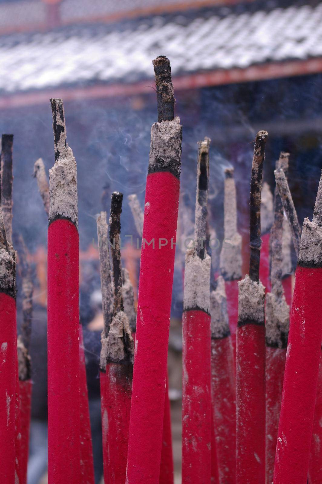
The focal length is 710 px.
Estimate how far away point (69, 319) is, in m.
0.47
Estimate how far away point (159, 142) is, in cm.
45.5
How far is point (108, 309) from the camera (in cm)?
53.1
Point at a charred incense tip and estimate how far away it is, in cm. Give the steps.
Location: (256, 204)
Edges: (252, 280), (259, 132)
Span in the image = sqrt((259 - 252)^2 + (280 - 132)^2) = 148 px
True span: about 10.5 cm
Distance = focal length * true span / span in the image = 710 * 10.5 / 148 = 50.4 cm
